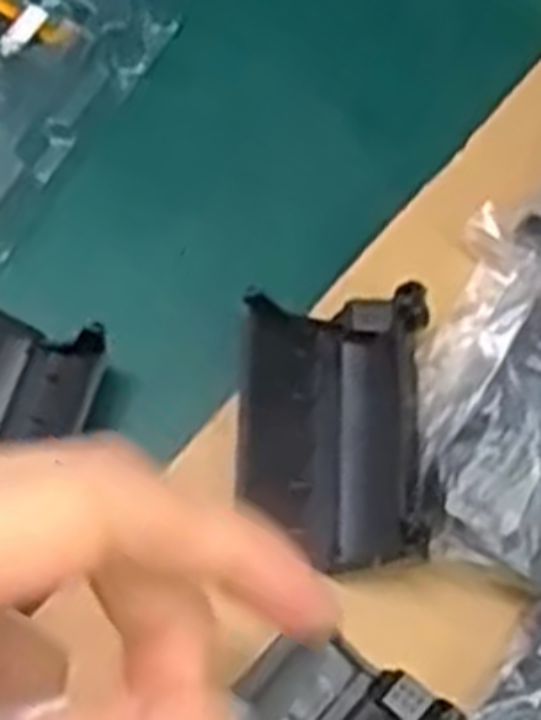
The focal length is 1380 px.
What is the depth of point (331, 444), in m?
0.328
